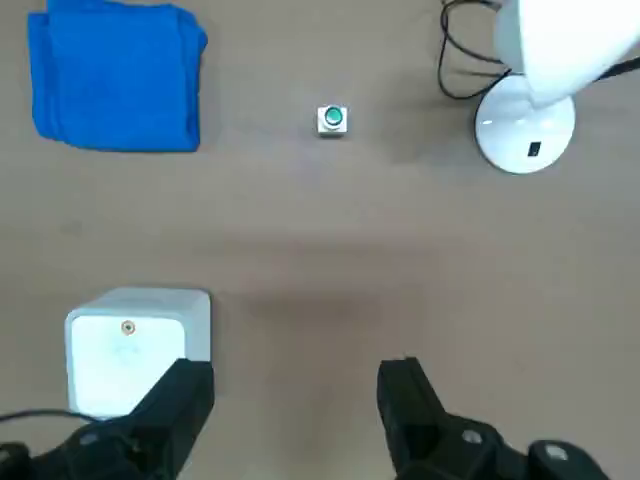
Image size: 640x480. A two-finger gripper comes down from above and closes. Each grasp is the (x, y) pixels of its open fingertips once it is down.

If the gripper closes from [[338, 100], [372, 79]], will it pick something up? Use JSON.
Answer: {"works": false, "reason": "finger_hits_object"}

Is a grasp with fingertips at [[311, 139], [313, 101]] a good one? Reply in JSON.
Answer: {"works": false, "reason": "slips"}

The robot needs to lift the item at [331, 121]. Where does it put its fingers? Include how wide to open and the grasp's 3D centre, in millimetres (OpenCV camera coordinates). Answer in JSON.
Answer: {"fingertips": [[310, 121], [352, 121]], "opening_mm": 54, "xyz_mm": [11, -157, 496]}

